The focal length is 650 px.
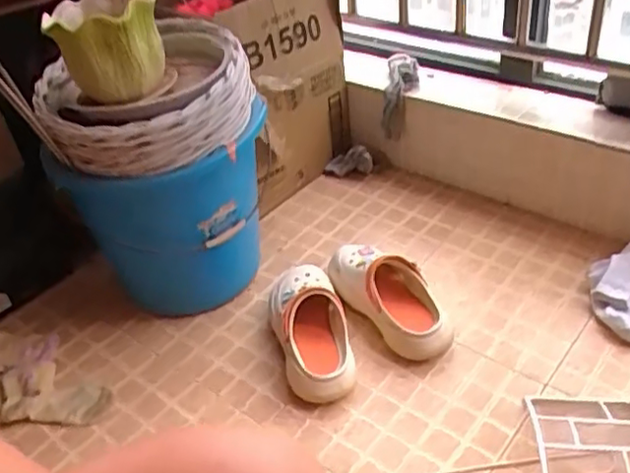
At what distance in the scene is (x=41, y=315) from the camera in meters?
1.174

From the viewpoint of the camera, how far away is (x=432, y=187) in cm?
139.2

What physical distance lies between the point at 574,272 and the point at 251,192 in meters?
0.591

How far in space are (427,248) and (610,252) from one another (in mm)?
324

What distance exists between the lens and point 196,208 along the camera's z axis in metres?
0.984

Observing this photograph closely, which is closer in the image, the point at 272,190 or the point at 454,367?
the point at 454,367

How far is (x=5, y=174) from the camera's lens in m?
1.105

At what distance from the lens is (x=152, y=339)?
112.8cm

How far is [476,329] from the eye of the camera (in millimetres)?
1073

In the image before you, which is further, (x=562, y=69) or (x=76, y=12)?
(x=562, y=69)

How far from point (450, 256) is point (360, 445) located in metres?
0.423

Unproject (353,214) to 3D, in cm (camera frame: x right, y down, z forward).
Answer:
(7.8, -4.4, 130.3)

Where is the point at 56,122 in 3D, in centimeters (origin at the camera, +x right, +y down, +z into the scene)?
(-36.0, -15.8, 91.4)

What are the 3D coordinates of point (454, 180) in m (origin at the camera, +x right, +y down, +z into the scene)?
(0.292, -0.116, 1.363)

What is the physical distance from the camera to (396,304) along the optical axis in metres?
1.128

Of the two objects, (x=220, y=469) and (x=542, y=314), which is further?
(x=542, y=314)

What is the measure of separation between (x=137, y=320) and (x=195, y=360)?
173mm

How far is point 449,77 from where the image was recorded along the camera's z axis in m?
1.342

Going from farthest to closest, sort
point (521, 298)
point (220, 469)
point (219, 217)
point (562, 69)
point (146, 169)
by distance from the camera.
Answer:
point (562, 69), point (521, 298), point (219, 217), point (146, 169), point (220, 469)

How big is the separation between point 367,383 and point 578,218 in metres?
0.555

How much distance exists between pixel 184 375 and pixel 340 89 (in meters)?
0.665

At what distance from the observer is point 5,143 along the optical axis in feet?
3.590

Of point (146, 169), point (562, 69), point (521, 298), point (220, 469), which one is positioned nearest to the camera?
point (220, 469)
